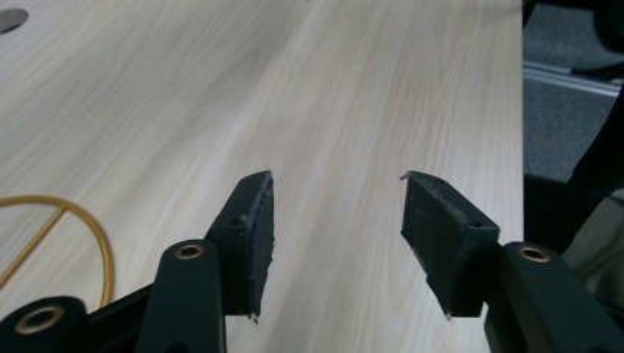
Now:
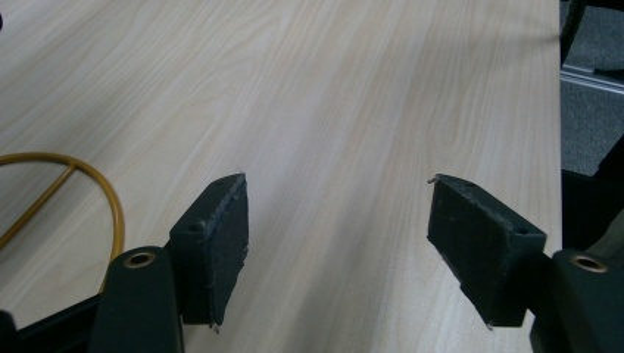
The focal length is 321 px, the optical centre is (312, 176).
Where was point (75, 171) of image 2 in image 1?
[65, 212]
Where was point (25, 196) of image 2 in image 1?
[17, 239]
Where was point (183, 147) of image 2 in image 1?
[168, 185]
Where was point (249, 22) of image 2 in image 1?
[229, 55]
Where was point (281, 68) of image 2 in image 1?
[261, 101]
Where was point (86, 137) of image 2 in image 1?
[74, 177]
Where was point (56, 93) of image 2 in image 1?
[43, 133]
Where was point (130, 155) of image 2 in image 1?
[117, 194]
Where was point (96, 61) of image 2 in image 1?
[81, 98]
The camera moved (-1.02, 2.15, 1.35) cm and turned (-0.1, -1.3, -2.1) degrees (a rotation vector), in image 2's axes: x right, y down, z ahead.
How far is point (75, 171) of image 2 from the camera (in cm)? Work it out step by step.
Same point in image 1: (65, 212)
Lens distortion: small
Without the rotation = (65, 212) rotated by (0.1, 1.3, 2.1) degrees = (75, 202)
Disparity in y = 202 - 171 = 31 px
Pixels from centre = 202 - 176 = 26 px
Depth = (focal length · move down - pixels from centre · move ahead) / disparity = (321 · 2.15 - 26 · 1.35) / 31 = (690.15 - 35.1) / 31 = 655.05 / 31 = 21.1 cm
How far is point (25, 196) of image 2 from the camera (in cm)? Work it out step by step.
Same point in image 1: (17, 239)
Lens distortion: small
Without the rotation = (17, 239) rotated by (0.1, 1.3, 2.1) degrees = (28, 227)
Disparity in y = 227 - 196 = 31 px
Pixels from centre = 227 - 176 = 51 px
Depth = (focal length · move down - pixels from centre · move ahead) / disparity = (321 · 2.15 - 51 · 1.35) / 31 = (690.15 - 68.85) / 31 = 621.3 / 31 = 20.0 cm
